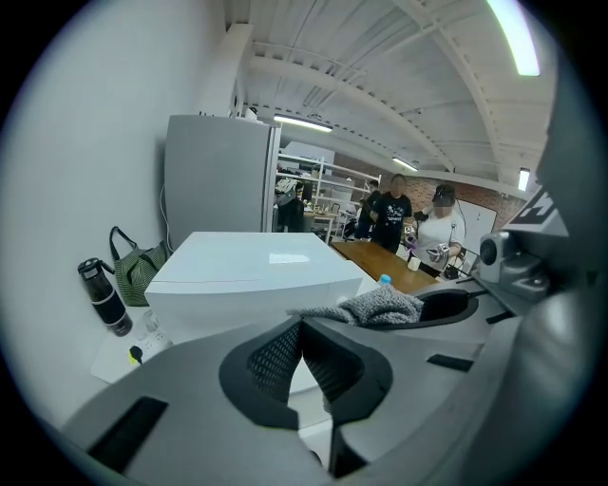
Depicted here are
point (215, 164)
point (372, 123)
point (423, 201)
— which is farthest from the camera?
point (423, 201)

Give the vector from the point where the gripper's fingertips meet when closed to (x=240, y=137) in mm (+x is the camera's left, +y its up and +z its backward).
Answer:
(310, 537, -449)

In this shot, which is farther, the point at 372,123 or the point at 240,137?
the point at 372,123

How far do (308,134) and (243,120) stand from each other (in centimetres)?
299.0

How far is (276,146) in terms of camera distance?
2.106 ft

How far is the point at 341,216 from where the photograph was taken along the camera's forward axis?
3667 mm

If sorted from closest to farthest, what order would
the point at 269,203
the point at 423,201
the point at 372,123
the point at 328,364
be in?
the point at 328,364
the point at 269,203
the point at 372,123
the point at 423,201

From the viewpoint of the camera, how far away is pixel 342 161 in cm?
351.0

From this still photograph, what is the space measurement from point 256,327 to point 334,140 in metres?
3.92

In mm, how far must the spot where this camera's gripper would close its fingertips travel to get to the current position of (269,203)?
702

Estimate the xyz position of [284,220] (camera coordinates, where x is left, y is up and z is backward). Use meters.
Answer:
(0.252, 0.232, -1.748)

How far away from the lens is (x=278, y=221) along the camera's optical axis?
176.5 centimetres

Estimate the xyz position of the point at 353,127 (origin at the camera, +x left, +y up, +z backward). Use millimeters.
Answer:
(-1002, 2298, -2418)

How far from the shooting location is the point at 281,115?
2.03m

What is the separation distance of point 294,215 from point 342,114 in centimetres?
213.8

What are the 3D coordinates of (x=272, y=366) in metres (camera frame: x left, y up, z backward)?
(0.018, -0.072, -0.064)

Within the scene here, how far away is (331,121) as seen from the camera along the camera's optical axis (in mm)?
2381

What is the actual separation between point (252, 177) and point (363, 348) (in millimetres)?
758

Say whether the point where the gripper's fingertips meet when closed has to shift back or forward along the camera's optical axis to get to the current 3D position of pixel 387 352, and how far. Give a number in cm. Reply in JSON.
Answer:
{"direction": "back", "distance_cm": 6.1}

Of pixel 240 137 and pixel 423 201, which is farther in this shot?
pixel 423 201

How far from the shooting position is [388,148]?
9.532ft

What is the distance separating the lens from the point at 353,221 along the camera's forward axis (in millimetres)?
3421

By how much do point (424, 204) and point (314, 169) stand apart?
3.27 m

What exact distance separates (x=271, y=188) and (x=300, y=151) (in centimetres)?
317.9

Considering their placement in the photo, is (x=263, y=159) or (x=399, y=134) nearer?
(x=263, y=159)

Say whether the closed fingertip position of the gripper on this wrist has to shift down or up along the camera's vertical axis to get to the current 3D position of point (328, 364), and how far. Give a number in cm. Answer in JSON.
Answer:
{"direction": "down", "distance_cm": 2.1}

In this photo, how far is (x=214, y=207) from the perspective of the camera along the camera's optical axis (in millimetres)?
611
